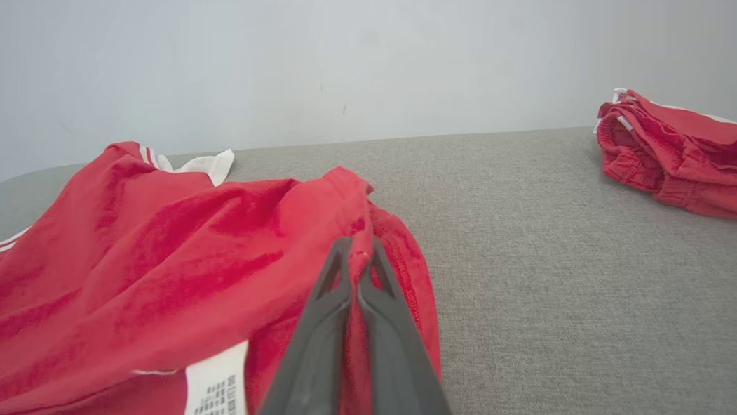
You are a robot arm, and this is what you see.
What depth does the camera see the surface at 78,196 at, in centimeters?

27.4

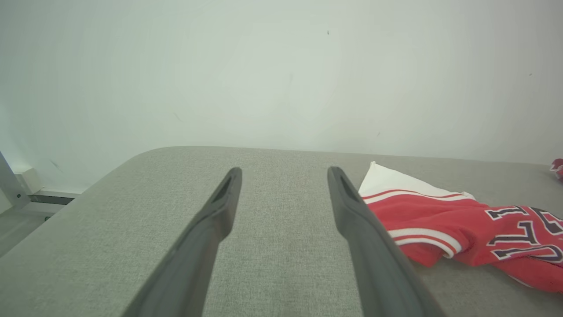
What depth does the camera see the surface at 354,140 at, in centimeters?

64.7

